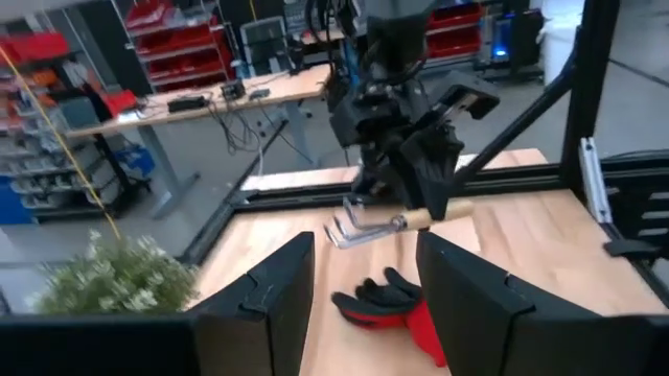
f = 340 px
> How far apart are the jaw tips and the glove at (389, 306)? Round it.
roughly 37 centimeters
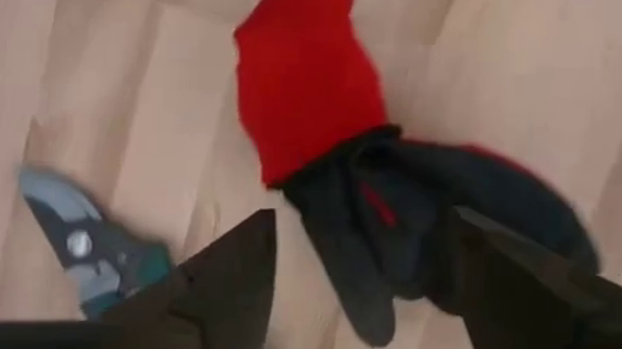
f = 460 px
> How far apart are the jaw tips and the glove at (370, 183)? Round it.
roughly 8 centimeters
